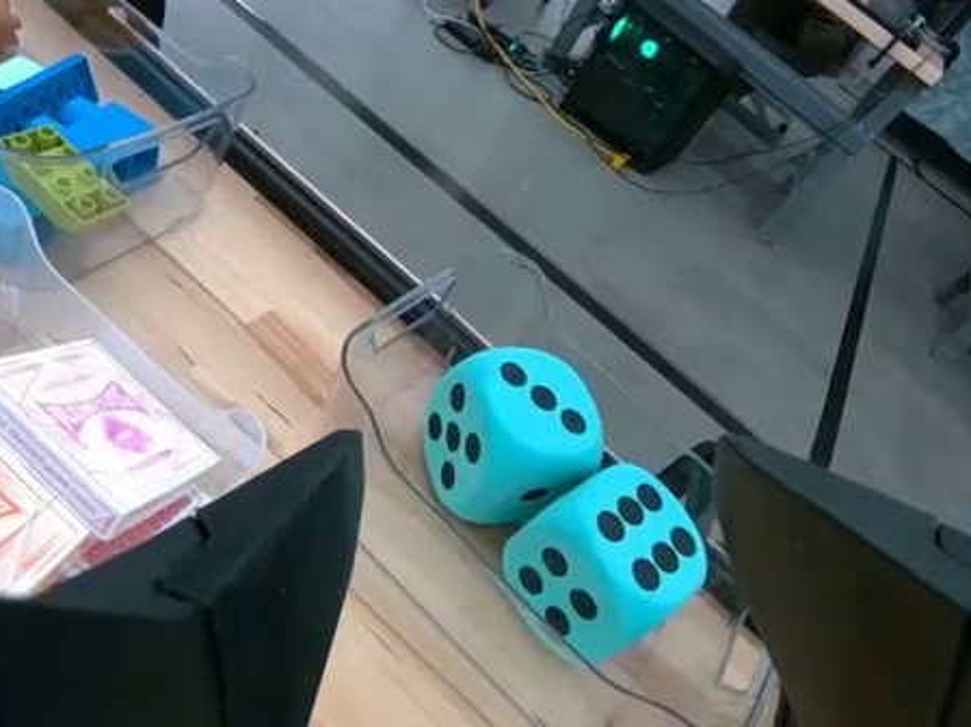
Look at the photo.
1. Which horizontal direction in the image must a gripper holding the dice at (511, 427) go to deliver it to the green brick at (70, 193), right or left?
left
2. If you sort the green brick at (70, 193) and the dice at (511, 427) by negative x ascending, which is at index 0, the dice at (511, 427) or the green brick at (70, 193)?
the dice
3. If your eyes travel down the frame, which of the green brick at (70, 193) or the dice at (511, 427) is the final one they meet?
the dice
